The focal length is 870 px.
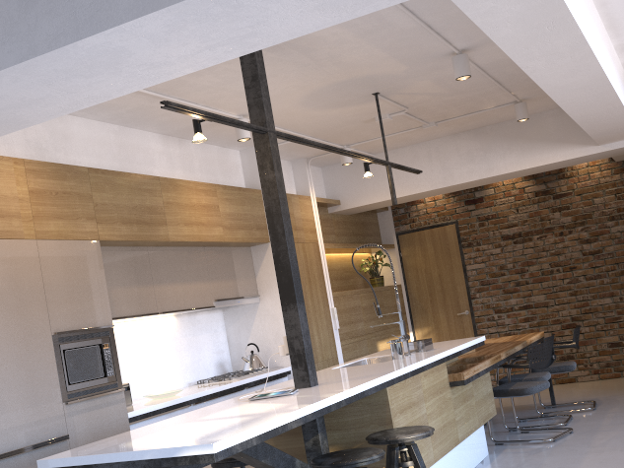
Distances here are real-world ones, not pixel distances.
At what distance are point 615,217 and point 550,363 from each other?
11.6 ft

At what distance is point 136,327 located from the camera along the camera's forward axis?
6737mm

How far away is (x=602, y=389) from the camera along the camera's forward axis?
31.0ft

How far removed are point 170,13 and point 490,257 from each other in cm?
858

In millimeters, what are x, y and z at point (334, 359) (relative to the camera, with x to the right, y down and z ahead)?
(225, 1247, 8681)

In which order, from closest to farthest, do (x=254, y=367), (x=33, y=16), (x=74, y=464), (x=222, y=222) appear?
(x=33, y=16), (x=74, y=464), (x=222, y=222), (x=254, y=367)

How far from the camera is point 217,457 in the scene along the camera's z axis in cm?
303

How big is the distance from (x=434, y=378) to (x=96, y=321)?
2161 mm

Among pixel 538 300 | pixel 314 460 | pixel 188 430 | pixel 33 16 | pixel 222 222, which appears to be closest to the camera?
pixel 33 16

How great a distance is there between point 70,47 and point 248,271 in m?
5.13

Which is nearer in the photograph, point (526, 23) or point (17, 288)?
point (526, 23)

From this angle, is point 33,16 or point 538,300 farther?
point 538,300

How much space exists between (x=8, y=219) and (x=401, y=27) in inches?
99.5

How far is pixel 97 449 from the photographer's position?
3.36 metres

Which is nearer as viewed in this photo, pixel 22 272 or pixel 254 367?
pixel 22 272

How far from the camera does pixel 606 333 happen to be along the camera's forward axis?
33.6 ft

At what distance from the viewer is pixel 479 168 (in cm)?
907

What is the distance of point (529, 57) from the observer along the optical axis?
472cm

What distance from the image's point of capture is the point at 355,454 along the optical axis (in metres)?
3.97

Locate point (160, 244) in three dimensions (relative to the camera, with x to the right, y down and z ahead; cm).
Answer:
(-113, 8, 643)

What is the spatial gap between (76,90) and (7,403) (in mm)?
2082

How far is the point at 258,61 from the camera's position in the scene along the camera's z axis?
488 cm

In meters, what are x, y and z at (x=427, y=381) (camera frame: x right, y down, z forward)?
(0.71, 0.91, 5.42)
